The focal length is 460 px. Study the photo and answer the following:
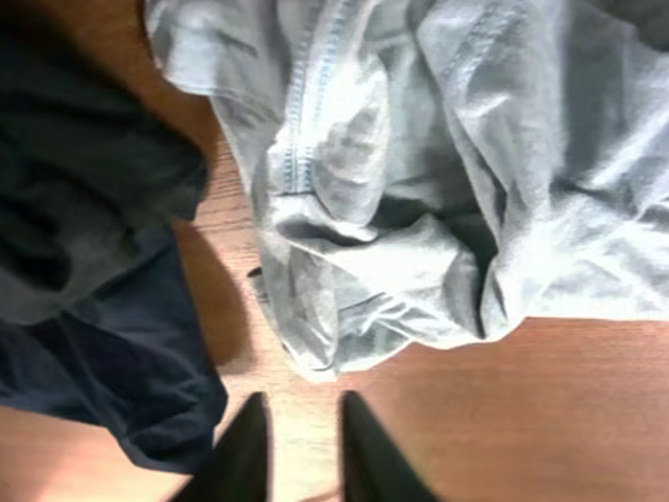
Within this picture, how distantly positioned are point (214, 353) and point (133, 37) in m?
0.20

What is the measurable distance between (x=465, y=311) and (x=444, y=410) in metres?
0.12

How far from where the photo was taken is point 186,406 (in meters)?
0.27

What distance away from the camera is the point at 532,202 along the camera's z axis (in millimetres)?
179

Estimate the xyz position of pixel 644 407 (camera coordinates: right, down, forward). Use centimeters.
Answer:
(16.9, 8.6, 25.8)

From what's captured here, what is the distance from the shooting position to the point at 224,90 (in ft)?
0.61

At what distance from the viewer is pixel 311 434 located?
34.2 cm

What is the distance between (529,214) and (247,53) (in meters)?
0.12

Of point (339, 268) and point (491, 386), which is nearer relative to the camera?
point (339, 268)

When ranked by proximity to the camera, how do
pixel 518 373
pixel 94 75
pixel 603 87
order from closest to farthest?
pixel 603 87 → pixel 94 75 → pixel 518 373

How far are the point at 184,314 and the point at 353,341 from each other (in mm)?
95

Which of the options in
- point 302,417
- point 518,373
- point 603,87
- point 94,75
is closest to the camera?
point 603,87

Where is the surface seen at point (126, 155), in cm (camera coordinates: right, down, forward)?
(-8.9, -4.1, 19.2)

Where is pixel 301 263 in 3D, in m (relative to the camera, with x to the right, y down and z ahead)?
(-0.016, 0.006, 0.211)

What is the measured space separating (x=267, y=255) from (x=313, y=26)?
0.352 ft

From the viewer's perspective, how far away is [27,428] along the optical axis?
44.5 centimetres

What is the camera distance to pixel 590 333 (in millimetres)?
236

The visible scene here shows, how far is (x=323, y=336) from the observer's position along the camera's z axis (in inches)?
8.50

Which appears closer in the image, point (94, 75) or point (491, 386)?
point (94, 75)

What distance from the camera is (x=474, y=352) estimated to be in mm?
260

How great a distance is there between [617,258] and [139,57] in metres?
0.22

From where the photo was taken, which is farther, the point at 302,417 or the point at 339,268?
the point at 302,417

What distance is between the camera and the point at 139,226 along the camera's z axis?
0.679 feet
